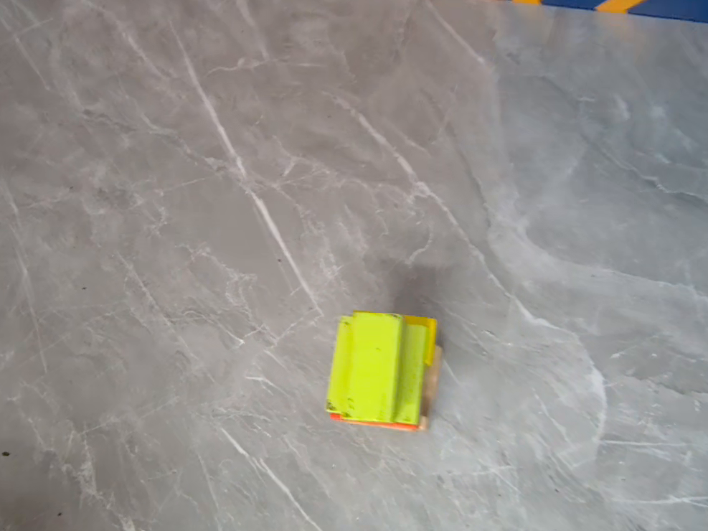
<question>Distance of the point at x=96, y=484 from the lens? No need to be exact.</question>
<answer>426 mm.</answer>
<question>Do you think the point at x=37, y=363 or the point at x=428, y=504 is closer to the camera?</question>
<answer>The point at x=428, y=504.</answer>
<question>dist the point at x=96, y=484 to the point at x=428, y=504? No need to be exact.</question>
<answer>265 mm.</answer>
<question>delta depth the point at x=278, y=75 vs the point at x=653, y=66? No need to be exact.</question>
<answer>99 mm.</answer>
